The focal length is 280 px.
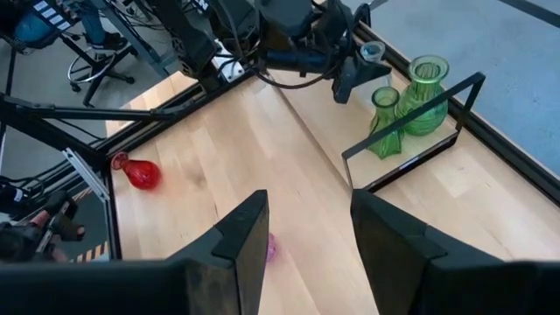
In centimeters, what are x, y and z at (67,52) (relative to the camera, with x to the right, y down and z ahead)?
(-221.9, -109.1, 295.9)

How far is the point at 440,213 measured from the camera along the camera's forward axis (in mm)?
454

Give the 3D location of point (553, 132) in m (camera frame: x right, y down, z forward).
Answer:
(1.210, -0.100, 1.233)

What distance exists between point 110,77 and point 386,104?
2.683 m

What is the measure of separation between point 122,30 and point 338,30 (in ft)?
6.368

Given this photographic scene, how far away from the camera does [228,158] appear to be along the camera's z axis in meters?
0.638

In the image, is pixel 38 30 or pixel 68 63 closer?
pixel 38 30

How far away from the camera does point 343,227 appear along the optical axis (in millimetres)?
492

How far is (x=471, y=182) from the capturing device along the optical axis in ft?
1.512

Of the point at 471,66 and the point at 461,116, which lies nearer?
the point at 461,116

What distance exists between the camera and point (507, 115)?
52.44 inches

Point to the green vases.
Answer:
(385, 122)

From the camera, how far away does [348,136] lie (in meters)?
0.523

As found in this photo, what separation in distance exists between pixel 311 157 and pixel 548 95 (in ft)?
4.715

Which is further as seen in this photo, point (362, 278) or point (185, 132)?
point (185, 132)

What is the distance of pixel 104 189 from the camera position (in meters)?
0.694

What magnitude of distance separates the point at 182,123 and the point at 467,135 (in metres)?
0.637

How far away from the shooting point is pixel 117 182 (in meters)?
0.715
